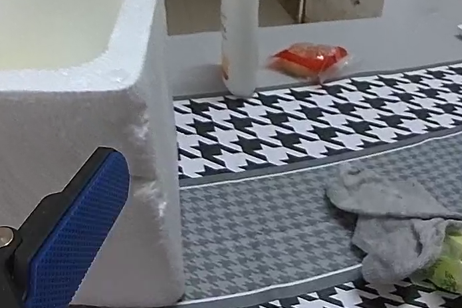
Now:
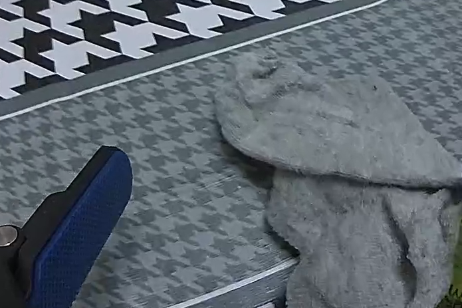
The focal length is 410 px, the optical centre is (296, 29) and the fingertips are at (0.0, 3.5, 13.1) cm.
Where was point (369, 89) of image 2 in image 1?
[409, 185]
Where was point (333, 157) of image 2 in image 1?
[388, 207]
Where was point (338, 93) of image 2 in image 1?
[392, 185]
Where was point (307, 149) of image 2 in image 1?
[375, 205]
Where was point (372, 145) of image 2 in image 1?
[407, 203]
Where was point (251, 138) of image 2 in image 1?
[346, 202]
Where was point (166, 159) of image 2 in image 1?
[297, 214]
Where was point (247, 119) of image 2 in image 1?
[344, 193]
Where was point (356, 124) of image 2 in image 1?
[401, 196]
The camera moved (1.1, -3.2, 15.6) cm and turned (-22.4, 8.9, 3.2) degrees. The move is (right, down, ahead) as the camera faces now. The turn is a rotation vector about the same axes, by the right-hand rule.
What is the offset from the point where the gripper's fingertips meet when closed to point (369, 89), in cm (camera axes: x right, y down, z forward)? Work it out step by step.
In image 1: (409, 185)
Lens distortion: too large to triangulate
Depth by eye ~ 17.6 cm
Right of the camera = (x - centre x) * depth / focal length = (369 - 296) * 17.6 / 410 = 3.1 cm
Down from the camera = (y - centre y) * depth / focal length = (89 - 29) * 17.6 / 410 = 2.6 cm
Offset = (right, down, depth) - fingertips = (3.1, 2.6, 17.6) - (0.0, 3.5, 13.1) = (3.1, -0.9, 4.5) cm
Is that point where the fingertips would close? no
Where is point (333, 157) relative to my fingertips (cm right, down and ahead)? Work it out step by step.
In image 1: (388, 207)
Lens distortion: too large to triangulate
Depth by eye ~ 13.3 cm
Right of the camera = (x - centre x) * depth / focal length = (333 - 296) * 13.3 / 410 = 1.2 cm
Down from the camera = (y - centre y) * depth / focal length = (157 - 29) * 13.3 / 410 = 4.2 cm
Offset = (right, down, depth) - fingertips = (1.2, 4.2, 13.3) - (0.0, 3.5, 13.1) = (1.2, 0.7, 0.2) cm
Is that point where the fingertips would close? yes
